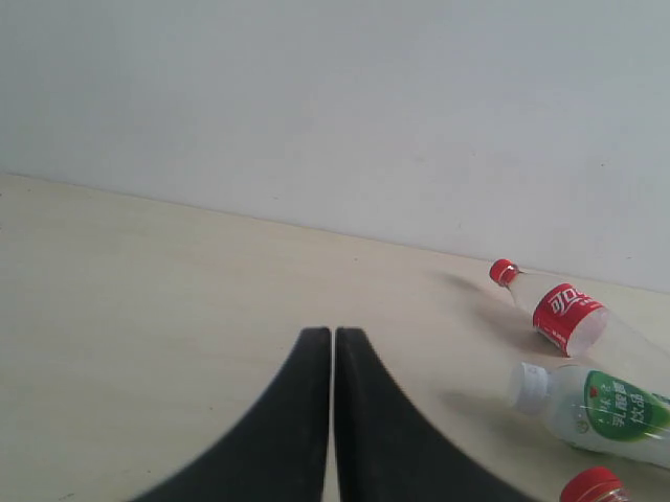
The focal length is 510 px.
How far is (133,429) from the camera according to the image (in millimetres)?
353

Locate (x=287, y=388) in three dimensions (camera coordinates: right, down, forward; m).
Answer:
(-0.008, 0.027, 0.088)

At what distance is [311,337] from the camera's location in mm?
110

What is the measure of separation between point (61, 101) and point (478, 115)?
19.75 inches

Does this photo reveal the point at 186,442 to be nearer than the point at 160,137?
Yes

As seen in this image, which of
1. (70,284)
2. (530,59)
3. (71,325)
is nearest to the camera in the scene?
(71,325)

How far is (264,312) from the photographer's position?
50.6cm

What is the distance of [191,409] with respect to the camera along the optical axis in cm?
37.9

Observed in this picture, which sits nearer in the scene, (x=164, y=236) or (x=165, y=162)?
(x=164, y=236)

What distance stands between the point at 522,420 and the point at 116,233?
460 mm

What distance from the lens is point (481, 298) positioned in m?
0.62

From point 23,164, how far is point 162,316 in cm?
33.8

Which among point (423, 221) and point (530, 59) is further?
point (423, 221)

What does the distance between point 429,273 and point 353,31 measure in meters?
0.31

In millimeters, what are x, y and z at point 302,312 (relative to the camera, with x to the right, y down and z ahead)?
(-31, 85, 519)

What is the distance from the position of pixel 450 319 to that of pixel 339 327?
140 millimetres

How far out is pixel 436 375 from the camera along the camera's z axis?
47.1cm

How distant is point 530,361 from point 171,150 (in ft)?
1.58

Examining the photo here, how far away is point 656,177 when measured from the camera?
679 millimetres

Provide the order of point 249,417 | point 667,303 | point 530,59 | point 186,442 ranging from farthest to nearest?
1. point 667,303
2. point 530,59
3. point 186,442
4. point 249,417

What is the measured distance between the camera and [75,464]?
32.1cm

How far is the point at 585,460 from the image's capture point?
0.41m

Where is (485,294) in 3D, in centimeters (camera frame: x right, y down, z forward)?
(18.7, 8.2, 63.7)
